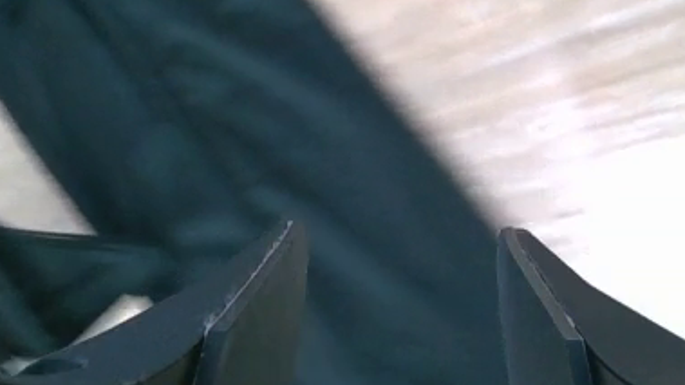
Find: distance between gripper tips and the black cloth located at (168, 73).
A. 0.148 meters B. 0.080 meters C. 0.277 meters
C
